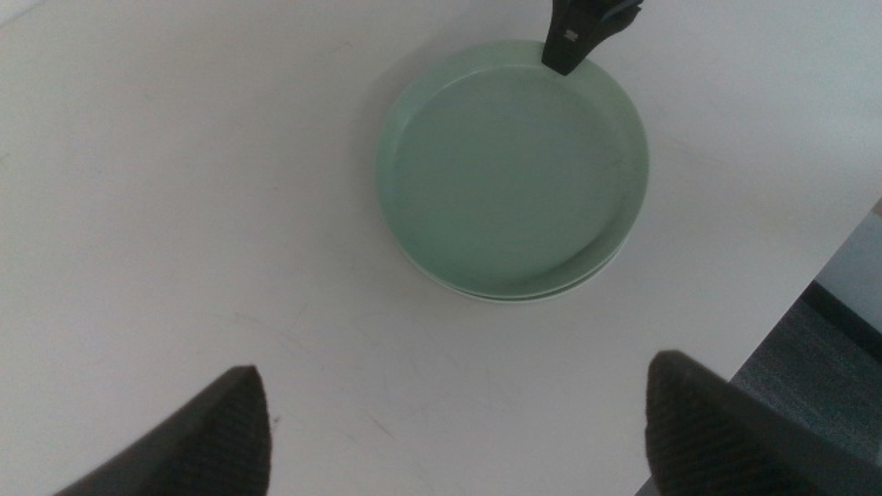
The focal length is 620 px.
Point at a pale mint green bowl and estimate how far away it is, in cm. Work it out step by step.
Position in the image: (513, 159)
Opposite edges: (384, 124), (635, 217)
Apparent size = sqrt((635 - 384)^2 + (217 - 124)^2) = 268 px
True size ≈ 19.6 cm
Distance from the camera = focal length * true size / apparent size = 620 * 19.6 / 268 = 45.3 cm
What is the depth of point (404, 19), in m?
0.56
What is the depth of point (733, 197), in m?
0.48
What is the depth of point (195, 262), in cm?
45.0
